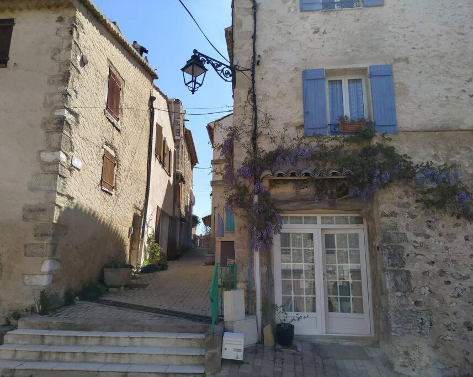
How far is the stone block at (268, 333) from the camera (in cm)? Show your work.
Opposite edges: (268, 324), (270, 346)
Physical span ≈ 35.6 cm
Span in pixels = √((270 − 268)² + (346 − 324)²) = 22 px
Focal length ≈ 340 px
Distance from the camera = focal length × physical span ÷ span in pixels = 340 × 35.6 ÷ 22 = 550.2 cm
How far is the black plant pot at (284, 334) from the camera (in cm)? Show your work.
Opposite edges: (284, 323), (284, 346)
Physical span ≈ 36.3 cm
Span in pixels = 346 − 323 = 23 px
Distance from the camera = focal length × physical span ÷ span in pixels = 340 × 36.3 ÷ 23 = 536.6 cm
